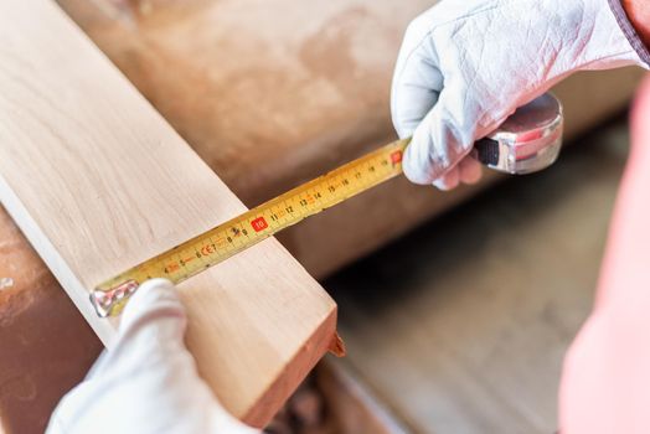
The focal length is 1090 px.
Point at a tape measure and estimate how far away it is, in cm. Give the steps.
Location: (336, 187)
Edge pixels: (91, 292), (560, 117)
Apparent size = sqrt((560 - 91)^2 + (292 - 117)^2) = 501 px
Actual size: about 29.0 cm
Depth = focal length * actual size / apparent size = 1090 * 29.0 / 501 = 63.1 cm
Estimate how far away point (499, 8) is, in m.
0.652
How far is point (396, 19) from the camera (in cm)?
83.2
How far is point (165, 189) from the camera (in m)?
0.621
